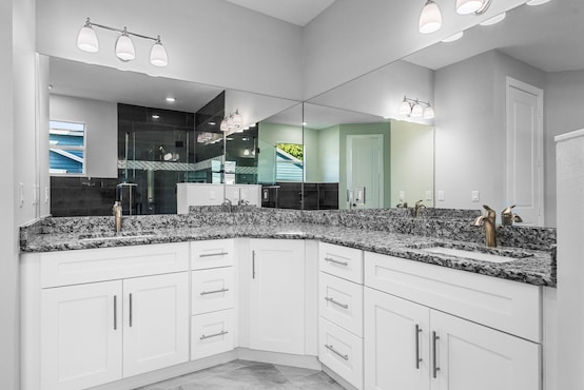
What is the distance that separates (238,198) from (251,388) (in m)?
1.54

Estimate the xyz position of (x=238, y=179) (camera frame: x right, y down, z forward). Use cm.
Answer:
(-48, -13, 302)

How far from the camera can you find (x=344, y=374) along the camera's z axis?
6.38 feet

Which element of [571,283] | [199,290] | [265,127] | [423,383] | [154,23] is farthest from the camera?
[265,127]

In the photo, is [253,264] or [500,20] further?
[253,264]

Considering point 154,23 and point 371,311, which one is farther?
point 154,23

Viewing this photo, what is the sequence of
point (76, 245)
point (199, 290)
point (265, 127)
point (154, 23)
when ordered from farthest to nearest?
point (265, 127) → point (154, 23) → point (199, 290) → point (76, 245)

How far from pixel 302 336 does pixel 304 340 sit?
0.03 m

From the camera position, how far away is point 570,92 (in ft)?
4.83

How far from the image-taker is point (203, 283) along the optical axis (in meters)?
2.17

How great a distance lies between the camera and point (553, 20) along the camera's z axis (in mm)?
1549

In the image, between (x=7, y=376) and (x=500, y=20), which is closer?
(x=7, y=376)

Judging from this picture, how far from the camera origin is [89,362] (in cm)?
178

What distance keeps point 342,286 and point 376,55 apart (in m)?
1.68

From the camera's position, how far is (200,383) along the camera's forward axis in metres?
2.05

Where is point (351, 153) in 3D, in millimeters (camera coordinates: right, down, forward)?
(480, -336, 2809)

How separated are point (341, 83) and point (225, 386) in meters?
2.40

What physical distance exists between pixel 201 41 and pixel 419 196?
209 centimetres

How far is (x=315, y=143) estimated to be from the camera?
3.12 meters

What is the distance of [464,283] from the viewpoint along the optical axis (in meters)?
1.32

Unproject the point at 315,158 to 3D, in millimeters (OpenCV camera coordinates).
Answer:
(211, -327, 3117)

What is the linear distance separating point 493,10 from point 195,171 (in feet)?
7.12

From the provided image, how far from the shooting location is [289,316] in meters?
2.27
